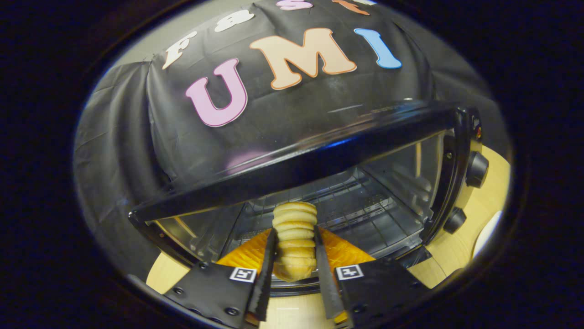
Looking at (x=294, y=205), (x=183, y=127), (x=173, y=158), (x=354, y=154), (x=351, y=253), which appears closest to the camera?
(x=354, y=154)

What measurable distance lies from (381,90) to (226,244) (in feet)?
2.426

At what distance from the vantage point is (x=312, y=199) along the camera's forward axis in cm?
30.4

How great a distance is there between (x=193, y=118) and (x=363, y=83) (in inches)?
29.85

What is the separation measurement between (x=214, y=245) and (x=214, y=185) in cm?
14.2

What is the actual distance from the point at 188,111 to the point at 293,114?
1.643 feet

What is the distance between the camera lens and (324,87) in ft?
1.556

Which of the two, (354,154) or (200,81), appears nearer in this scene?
(354,154)

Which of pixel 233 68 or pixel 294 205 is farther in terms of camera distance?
pixel 233 68

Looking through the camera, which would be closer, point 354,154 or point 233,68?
point 354,154

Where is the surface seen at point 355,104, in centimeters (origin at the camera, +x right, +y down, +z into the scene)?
(23.4, -29.6, 49.9)

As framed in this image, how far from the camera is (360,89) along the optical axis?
1.538 feet

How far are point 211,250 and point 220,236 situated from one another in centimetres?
3.0

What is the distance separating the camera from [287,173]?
0.187 ft

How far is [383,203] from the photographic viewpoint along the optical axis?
21.5cm

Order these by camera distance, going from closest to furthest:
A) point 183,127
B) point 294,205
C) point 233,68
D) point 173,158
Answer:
point 294,205 → point 233,68 → point 183,127 → point 173,158

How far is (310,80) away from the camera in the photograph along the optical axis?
462 millimetres

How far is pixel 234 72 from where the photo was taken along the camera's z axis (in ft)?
1.448

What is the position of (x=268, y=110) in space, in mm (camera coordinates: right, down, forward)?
(-104, -260, 519)

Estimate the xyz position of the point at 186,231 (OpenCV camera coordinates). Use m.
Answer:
(-0.107, 0.069, 0.106)

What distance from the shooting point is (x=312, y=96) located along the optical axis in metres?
0.491

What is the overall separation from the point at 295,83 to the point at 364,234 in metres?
0.564

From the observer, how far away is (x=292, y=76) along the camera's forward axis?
1.482 ft
